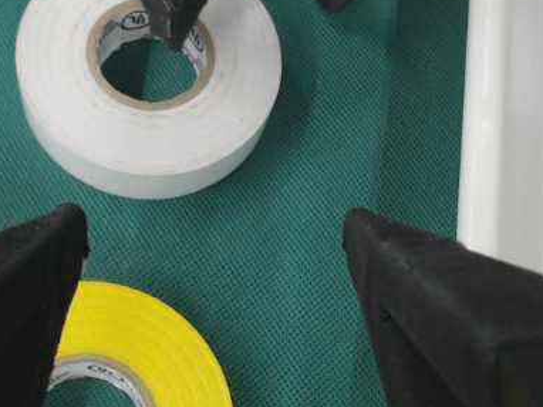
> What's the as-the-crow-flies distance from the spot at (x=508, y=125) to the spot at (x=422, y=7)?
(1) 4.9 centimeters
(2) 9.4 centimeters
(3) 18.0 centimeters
(1)
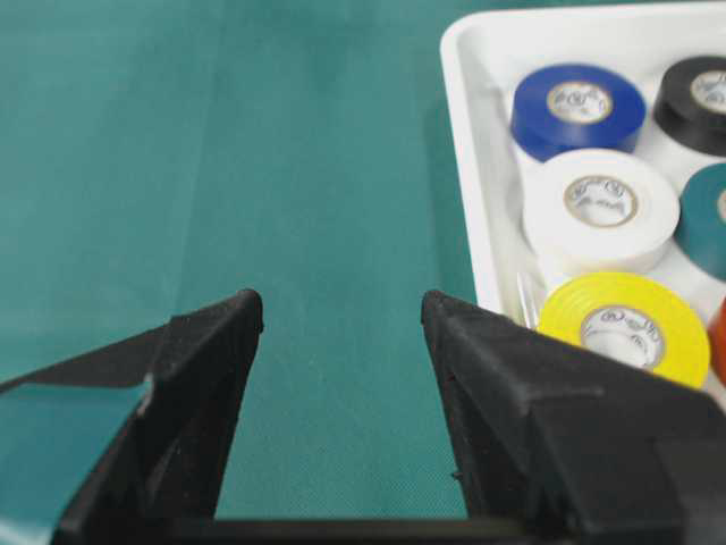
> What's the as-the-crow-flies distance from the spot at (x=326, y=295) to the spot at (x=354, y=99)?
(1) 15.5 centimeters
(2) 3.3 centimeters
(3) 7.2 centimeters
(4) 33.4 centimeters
(1)
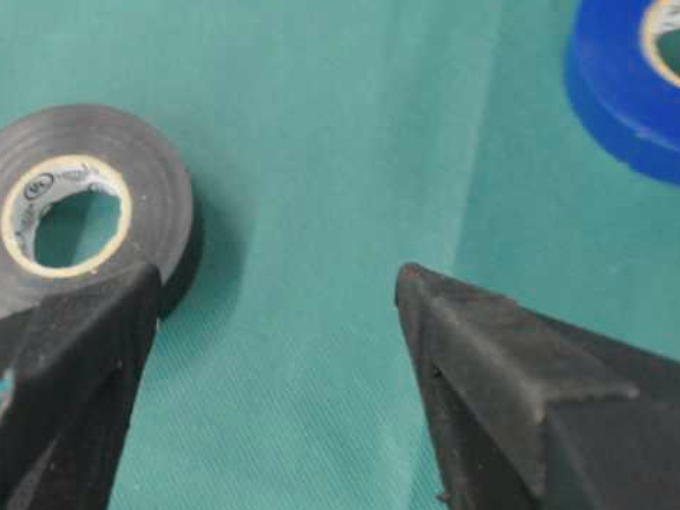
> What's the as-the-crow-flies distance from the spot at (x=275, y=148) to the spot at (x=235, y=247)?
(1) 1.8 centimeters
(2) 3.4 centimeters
(2)
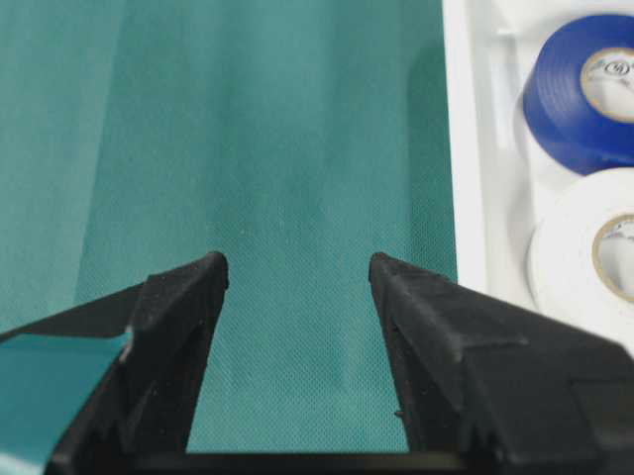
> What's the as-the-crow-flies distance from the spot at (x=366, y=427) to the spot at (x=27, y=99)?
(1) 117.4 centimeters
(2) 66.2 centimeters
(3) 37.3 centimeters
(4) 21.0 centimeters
(4)
